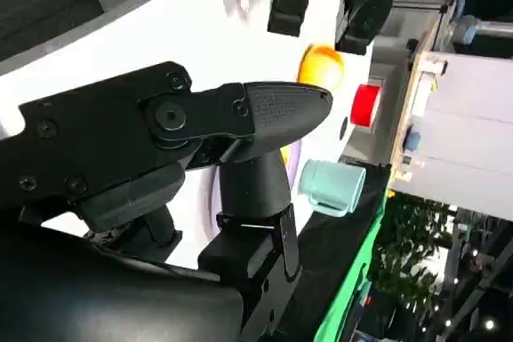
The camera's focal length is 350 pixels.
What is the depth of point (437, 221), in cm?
396.2
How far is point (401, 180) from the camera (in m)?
2.515
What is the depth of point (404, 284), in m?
3.896
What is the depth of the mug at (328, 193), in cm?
60.4
